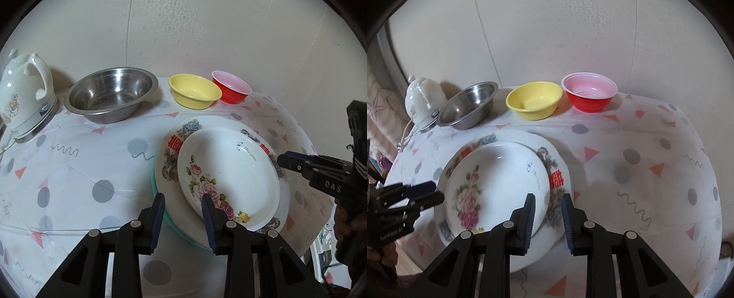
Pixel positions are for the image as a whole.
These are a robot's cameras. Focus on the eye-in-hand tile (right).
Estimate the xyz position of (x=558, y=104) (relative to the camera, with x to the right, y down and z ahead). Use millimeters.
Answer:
(23, -121, 295)

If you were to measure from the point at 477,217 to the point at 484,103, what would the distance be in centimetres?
21.2

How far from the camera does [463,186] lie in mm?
187

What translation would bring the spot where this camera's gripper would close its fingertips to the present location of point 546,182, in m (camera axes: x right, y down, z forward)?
(-0.003, -0.009, 0.037)

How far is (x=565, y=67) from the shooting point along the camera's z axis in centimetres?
31.6

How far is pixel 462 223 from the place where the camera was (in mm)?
155

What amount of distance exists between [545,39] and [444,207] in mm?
403

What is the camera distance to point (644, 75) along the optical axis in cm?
27.5

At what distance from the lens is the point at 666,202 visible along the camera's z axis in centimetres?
14.8

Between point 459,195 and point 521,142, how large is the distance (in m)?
0.125

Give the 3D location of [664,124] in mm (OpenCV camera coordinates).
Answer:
(261, -77, 229)

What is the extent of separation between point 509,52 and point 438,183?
1.155 feet

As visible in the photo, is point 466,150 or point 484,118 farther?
point 484,118

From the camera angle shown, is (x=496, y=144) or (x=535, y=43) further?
(x=535, y=43)

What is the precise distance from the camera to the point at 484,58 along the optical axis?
29.9 cm

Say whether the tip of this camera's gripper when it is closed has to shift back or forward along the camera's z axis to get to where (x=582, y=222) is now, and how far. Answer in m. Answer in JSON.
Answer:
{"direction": "back", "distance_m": 0.048}

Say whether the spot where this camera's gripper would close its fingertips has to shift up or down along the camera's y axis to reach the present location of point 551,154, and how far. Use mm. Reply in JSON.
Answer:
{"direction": "up", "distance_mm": 43}

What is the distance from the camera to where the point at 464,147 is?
204 mm

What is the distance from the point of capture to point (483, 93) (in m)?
0.316

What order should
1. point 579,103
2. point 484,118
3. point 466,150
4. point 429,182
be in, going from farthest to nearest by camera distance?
point 484,118, point 579,103, point 466,150, point 429,182

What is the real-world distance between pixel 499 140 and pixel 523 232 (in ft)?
0.542

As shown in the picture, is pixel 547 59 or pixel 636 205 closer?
pixel 636 205

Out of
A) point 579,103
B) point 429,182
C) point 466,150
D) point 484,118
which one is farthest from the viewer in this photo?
point 484,118

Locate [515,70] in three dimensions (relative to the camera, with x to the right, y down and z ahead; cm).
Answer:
(-9.2, -25.2, 33.8)

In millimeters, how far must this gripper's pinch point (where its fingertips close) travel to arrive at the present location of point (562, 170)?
45

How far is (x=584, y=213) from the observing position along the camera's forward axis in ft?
0.296

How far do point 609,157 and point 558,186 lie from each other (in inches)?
4.05
